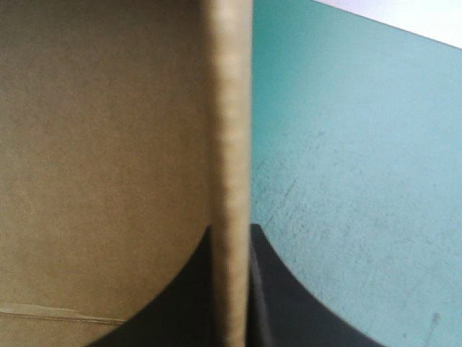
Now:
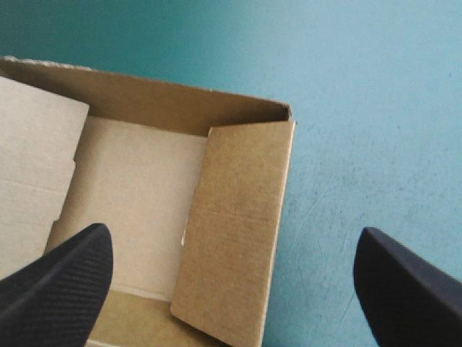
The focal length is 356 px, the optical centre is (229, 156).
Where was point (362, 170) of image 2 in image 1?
[394, 216]
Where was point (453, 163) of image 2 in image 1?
out of view
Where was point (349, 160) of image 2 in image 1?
[384, 205]
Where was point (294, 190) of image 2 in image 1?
[327, 220]
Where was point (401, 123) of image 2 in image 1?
[437, 184]
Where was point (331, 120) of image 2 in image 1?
[373, 166]
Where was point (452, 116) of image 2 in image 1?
out of view
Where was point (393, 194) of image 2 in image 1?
[420, 245]
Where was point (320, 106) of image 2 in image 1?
[364, 153]
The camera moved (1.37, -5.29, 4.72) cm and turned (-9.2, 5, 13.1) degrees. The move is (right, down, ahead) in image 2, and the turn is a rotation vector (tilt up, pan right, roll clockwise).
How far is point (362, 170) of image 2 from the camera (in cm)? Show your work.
Match in image 1: (394, 216)
Lens distortion: small
With the camera's turn undone = (394, 216) rotated by (9.2, -5, -13.1) degrees = (359, 124)
Shift in y = 124 − 170 = -46 px
Pixels from centre = 124 − 156 = -32 px
Depth = (focal length × move down − pixels from centre × move ahead) / shift = (356 × (-5.29) − (-32) × 4.72) / (-46) = (-1883.24 − (-151.04)) / (-46) = -1732.2 / (-46) = 37.7 cm
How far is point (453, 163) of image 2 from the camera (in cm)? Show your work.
Match in image 1: out of view, so can't triangulate
Depth by eye ≈ 37.8 cm
